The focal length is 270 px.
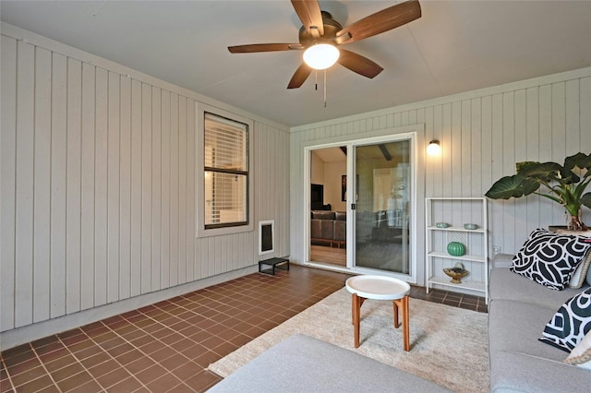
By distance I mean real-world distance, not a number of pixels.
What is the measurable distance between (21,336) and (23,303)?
10.7 inches

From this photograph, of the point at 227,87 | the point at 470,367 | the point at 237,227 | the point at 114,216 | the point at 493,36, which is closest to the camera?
the point at 470,367

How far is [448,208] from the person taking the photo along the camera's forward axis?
3.65 metres

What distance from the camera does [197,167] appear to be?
11.8 feet

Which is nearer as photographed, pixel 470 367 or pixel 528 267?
pixel 470 367

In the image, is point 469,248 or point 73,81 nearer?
point 73,81

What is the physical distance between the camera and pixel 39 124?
2.33m

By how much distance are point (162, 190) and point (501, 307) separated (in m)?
3.35

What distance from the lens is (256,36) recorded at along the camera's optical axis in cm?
232

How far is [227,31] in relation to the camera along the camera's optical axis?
2.25 metres

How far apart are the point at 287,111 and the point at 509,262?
3389 mm

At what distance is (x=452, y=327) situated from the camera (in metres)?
2.48

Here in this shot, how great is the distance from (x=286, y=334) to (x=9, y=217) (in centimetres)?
246

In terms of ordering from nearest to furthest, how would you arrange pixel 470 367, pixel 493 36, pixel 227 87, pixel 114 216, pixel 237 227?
pixel 470 367 < pixel 493 36 < pixel 114 216 < pixel 227 87 < pixel 237 227

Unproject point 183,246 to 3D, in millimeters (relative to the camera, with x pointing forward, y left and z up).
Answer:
(3418, 1408, -631)

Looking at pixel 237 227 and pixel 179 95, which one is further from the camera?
pixel 237 227

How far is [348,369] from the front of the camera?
46.6 inches

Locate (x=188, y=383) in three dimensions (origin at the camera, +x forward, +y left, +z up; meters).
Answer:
(1.77, 0.69, -1.22)

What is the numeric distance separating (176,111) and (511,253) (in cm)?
437

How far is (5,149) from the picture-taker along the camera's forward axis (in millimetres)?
2160

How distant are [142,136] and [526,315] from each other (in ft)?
12.0

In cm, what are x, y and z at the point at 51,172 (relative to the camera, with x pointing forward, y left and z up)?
(240, 215, 22)

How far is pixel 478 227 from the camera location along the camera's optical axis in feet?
11.2
